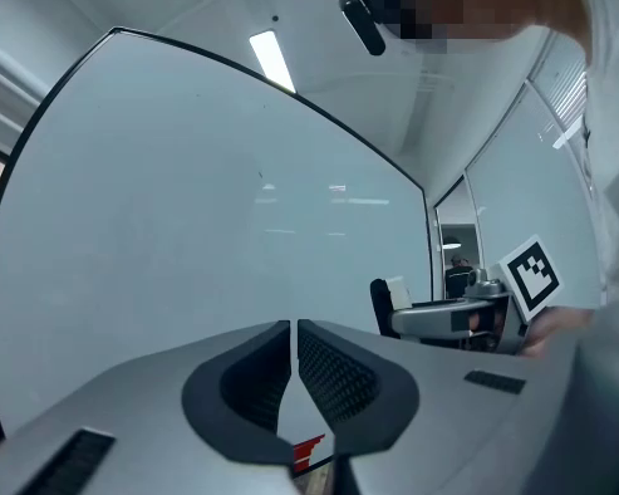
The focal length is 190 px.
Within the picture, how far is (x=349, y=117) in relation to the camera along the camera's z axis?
222.8cm

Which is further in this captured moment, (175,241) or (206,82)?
(206,82)

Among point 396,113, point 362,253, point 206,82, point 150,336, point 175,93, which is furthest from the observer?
point 396,113

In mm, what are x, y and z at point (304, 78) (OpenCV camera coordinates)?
(-21, -1875, 1652)

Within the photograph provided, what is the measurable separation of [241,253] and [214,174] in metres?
0.132

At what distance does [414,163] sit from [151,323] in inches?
137.07

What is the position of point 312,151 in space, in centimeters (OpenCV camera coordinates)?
(0.8, -21.4, 39.2)

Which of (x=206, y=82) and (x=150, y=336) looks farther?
(x=206, y=82)

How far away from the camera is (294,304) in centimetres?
32.4

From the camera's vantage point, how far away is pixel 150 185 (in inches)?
7.90

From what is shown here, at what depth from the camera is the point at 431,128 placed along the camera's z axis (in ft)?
6.840

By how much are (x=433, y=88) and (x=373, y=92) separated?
745 mm

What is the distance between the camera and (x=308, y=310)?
0.340 metres

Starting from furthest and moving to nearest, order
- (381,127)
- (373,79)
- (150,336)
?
(381,127) → (373,79) → (150,336)

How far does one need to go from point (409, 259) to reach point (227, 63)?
75.0cm

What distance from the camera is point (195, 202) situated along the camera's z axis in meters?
0.240

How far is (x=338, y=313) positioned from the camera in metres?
0.383

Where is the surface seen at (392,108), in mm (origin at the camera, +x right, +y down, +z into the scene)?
(1120, -1783, 2023)

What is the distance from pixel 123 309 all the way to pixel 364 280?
1.492ft

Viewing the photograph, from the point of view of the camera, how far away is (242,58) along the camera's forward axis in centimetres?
125.6

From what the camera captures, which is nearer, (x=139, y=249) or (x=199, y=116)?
(x=139, y=249)

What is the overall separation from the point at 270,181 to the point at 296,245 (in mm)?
125

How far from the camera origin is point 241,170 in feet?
0.943
